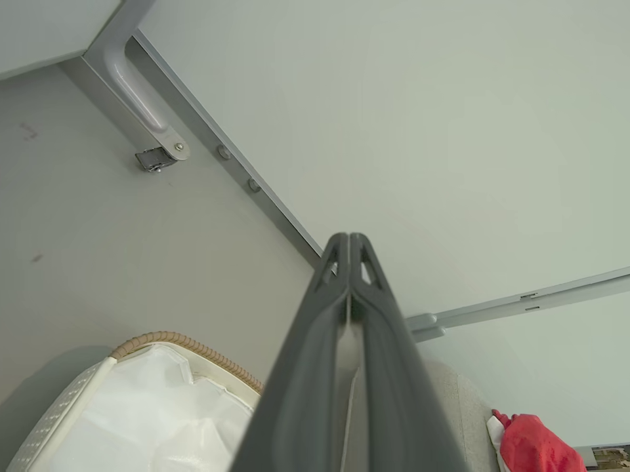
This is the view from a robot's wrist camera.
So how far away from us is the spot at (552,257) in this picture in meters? 0.682 m, roughly.
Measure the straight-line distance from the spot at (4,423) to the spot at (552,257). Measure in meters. I get 0.952 m.
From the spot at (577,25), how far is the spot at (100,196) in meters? The distance is about 0.763 m.
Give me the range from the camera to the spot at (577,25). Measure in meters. I'd estimate 0.406 m.
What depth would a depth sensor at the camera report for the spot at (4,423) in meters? Roughly 0.351 m.
